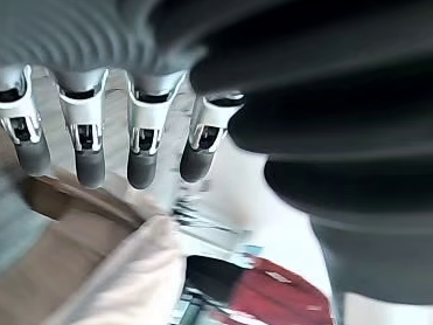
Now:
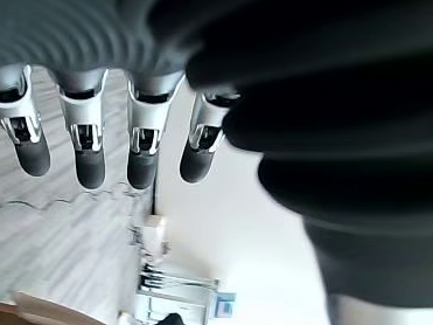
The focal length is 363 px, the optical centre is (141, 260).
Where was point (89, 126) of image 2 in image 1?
on the gripper
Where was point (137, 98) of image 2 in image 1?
on the gripper
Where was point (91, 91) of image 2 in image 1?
on the gripper
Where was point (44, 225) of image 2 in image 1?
hidden
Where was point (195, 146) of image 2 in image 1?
on the gripper
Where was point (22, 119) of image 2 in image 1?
on the gripper
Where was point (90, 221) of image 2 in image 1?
hidden
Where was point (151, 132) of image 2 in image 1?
on the gripper
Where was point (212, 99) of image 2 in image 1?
on the gripper
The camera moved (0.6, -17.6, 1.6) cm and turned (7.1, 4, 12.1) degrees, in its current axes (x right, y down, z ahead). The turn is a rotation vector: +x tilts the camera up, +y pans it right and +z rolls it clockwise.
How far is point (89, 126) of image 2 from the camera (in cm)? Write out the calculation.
Match in image 1: it moves with the camera, so can't triangulate
Depth ≈ 14.4 cm
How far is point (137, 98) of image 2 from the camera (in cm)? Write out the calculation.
Match in image 1: it moves with the camera, so can't triangulate
Depth ≈ 13.4 cm
